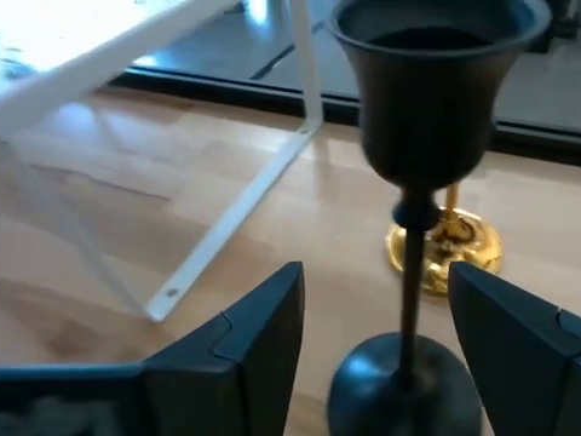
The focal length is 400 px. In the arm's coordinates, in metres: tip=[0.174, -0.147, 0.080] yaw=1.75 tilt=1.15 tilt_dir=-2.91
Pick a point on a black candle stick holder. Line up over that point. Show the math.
Black candle stick holder: pixel (420, 144)
Spot straight below the gripper: (392, 390)
Error right in the image: about 0.009 m
Error up in the image: about 0.003 m
Image right, in the arm's axes = (cos(yaw), sin(yaw)) = (cos(1.75), sin(1.75)) = (-0.178, 0.984)
Image up, in the arm's axes = (-sin(yaw), cos(yaw)) = (-0.984, -0.178)
Move = error right * image right + error up * image up = 0.009 * (-0.178, 0.984) + 0.003 * (-0.984, -0.178) = (-0.005, 0.008) m
New position = tip + move = (0.174, -0.147) + (-0.005, 0.008) = (0.169, -0.139) m
Length of the move = sqrt((-0.005)^2 + 0.008^2) = 0.009 m
Already lined up (within 0.02 m)? 0.009 < 0.02, so yes
